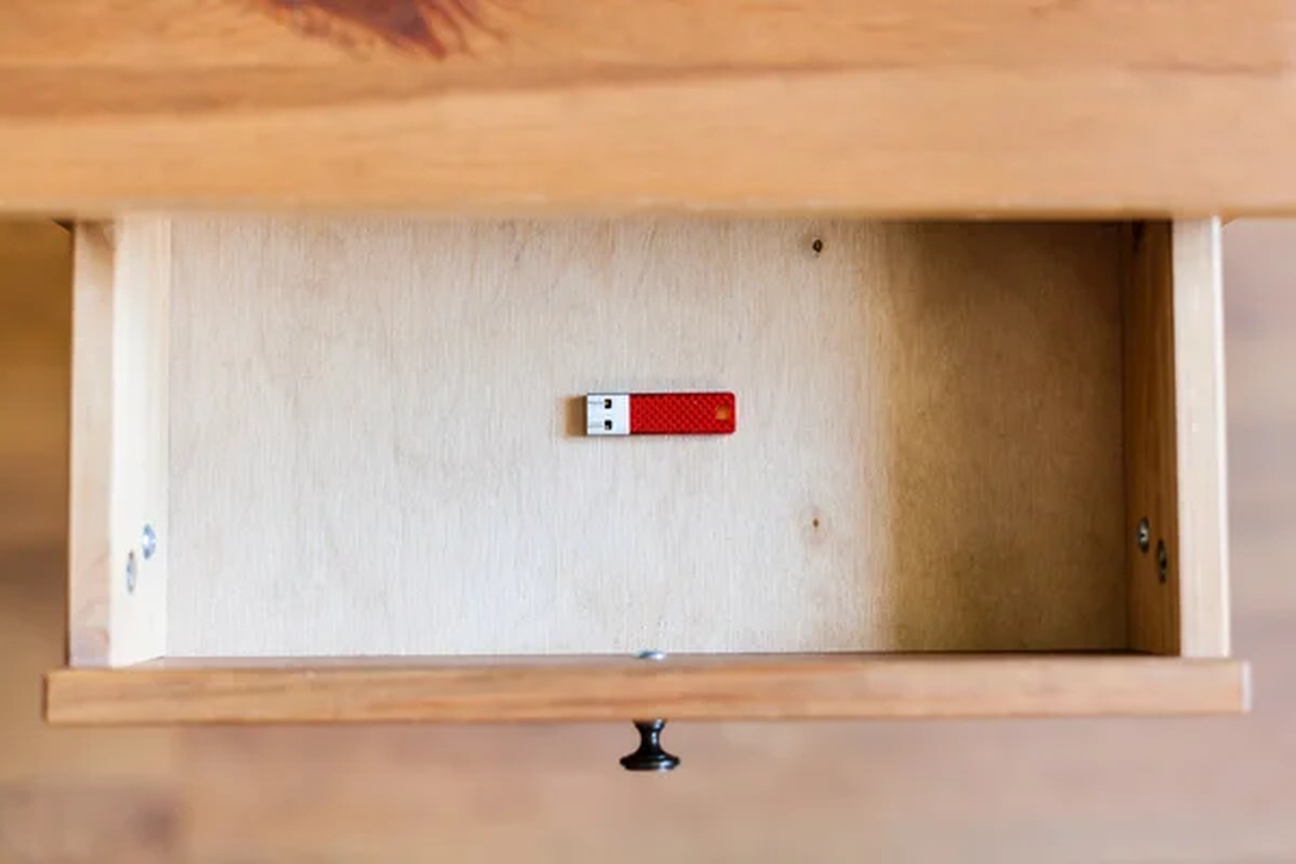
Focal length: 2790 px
Operator: How far off is the red flash drive at (662, 413) from whoever took this picture?
a) 54.4 cm b) 79.7 cm c) 116.9 cm
Robot: b
Operator: Looking at the picture, what's the actual width of the red flash drive at (662, 413)? Measure in cm.
Robot: 1.1 cm
Operator: Length of the red flash drive at (662, 413) (longest side)?
a) 4.3 cm b) 3.1 cm c) 6.1 cm
Robot: a
Operator: How long is the light wood panel at (651, 692), as best you can tell?
a) 30.3 cm b) 19.9 cm c) 13.0 cm
Robot: a
